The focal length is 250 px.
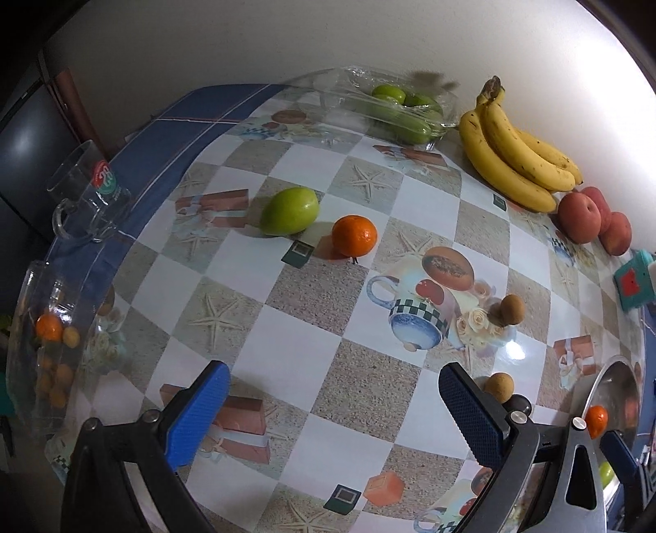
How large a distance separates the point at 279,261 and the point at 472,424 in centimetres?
18.3

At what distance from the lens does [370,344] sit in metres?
0.185

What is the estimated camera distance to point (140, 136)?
1.030 ft

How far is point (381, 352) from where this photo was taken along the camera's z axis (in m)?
0.183

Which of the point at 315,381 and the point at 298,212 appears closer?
the point at 315,381

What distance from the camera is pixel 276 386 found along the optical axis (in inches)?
6.76

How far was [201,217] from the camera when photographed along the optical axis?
228mm

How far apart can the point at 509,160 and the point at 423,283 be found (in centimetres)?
20.8

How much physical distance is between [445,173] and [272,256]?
0.219 meters

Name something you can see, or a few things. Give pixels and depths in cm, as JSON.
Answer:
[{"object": "orange", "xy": [354, 235], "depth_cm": 18.7}, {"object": "green fruit", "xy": [289, 210], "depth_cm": 19.2}]

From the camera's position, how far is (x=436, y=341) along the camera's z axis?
0.609 feet

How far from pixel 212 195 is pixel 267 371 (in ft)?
0.635

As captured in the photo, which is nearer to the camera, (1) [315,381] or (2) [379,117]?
(1) [315,381]

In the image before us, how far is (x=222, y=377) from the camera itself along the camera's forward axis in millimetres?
101

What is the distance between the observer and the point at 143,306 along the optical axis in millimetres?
191

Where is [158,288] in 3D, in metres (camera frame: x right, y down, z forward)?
(-0.165, -0.001, 0.199)

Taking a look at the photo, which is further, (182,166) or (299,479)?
(182,166)

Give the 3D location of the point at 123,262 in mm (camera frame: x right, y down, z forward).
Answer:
(-233, -29, 208)
